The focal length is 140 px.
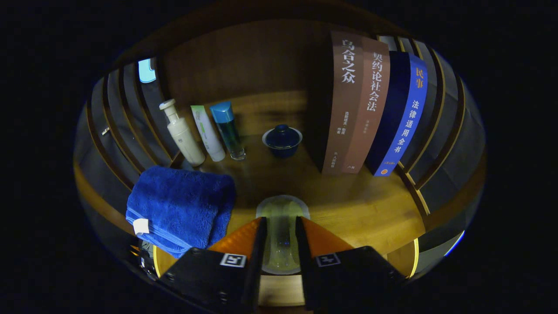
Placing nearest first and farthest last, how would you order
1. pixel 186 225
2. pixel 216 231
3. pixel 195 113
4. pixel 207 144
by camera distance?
pixel 186 225, pixel 216 231, pixel 195 113, pixel 207 144

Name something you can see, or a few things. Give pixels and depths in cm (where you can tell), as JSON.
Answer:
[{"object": "clear glass jar", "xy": [281, 218]}, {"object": "folded blue towel", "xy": [183, 205], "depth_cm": 14.6}, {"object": "lidded blue cup", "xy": [282, 140], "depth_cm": 24.8}]

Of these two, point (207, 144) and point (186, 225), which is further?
point (207, 144)

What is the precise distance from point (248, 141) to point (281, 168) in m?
0.130

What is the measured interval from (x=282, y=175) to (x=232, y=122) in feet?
0.455

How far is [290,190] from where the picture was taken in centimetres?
22.8

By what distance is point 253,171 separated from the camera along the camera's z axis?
266 mm

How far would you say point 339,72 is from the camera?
4.50 inches

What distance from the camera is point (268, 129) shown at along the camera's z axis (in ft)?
1.141

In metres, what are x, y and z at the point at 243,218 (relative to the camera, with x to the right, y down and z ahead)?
(-0.060, 0.096, 0.196)

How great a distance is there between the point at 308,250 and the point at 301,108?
0.309 meters

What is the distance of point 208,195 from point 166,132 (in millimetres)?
252

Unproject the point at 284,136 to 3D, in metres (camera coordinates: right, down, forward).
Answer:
(0.002, -0.055, 0.253)

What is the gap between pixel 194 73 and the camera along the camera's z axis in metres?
0.209

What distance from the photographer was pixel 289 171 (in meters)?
0.258

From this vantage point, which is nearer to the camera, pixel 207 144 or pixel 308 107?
pixel 207 144

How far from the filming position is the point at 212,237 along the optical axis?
0.146 m

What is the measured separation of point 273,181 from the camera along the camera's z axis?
24.5 centimetres
